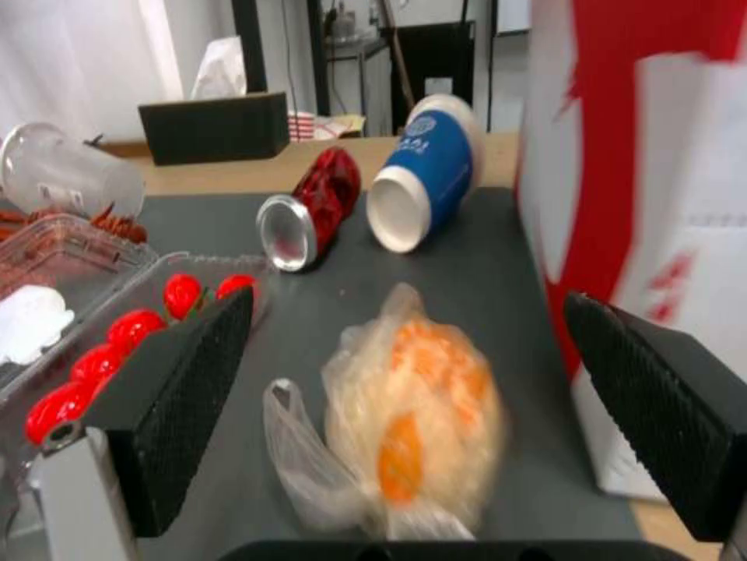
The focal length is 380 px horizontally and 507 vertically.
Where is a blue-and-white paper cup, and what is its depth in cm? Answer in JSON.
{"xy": [425, 180], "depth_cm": 32.9}
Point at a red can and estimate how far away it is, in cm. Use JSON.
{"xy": [312, 206], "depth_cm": 32.0}
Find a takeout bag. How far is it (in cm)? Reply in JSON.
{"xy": [662, 194], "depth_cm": 12.3}
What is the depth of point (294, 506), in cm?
16.6
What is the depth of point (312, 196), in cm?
32.5
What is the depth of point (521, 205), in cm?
32.1
